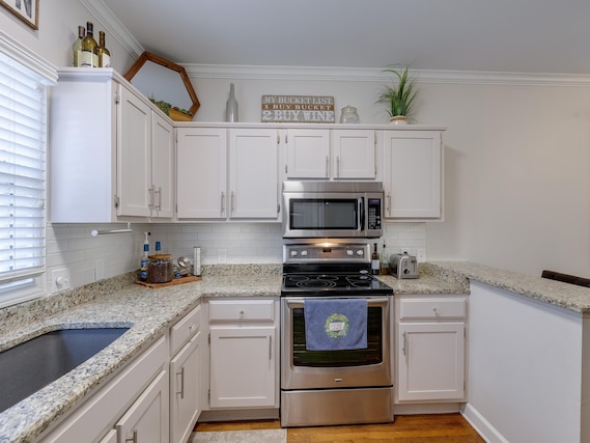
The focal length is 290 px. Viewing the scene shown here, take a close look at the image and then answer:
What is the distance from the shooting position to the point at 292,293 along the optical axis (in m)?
2.00

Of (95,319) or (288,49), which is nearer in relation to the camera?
(95,319)

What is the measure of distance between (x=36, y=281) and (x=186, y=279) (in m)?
0.94

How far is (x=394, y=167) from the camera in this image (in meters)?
2.35

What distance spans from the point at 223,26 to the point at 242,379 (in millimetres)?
2452

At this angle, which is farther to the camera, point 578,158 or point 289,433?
point 578,158

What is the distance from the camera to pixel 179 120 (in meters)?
2.39

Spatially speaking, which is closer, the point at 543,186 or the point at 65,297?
the point at 65,297

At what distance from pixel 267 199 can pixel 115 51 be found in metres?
1.47

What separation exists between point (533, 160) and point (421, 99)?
1207 mm

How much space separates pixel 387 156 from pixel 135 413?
7.28 ft

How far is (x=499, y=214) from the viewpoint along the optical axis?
8.69ft

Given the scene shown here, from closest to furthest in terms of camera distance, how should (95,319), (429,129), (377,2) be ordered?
1. (95,319)
2. (377,2)
3. (429,129)

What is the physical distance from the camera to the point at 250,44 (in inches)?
89.6

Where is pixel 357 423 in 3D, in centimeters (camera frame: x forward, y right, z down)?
(201, 44, 140)

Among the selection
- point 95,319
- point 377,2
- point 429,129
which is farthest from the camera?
point 429,129

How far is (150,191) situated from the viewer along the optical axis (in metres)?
1.95

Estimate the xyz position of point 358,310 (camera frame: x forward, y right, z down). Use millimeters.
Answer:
(1969, 434, 607)

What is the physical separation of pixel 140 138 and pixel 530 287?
239 centimetres

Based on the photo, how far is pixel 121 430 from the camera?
1.05m

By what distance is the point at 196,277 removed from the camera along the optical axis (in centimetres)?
237

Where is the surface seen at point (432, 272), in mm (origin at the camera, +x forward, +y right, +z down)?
(2476, 1198, 440)

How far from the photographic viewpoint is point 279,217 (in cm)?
236
